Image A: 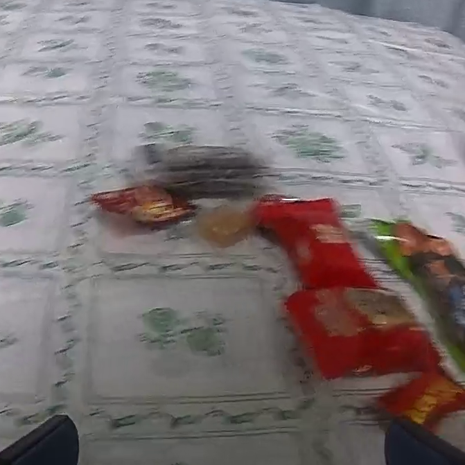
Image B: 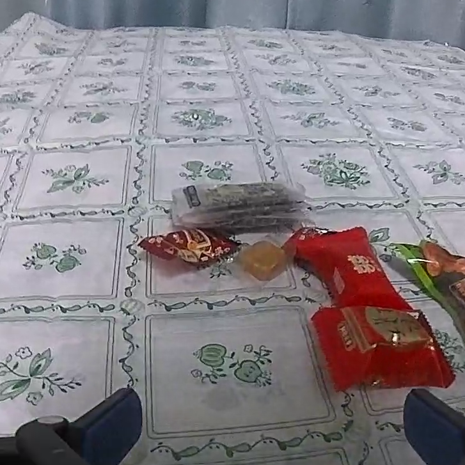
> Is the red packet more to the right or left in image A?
right
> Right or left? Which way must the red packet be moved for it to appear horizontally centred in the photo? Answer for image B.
left
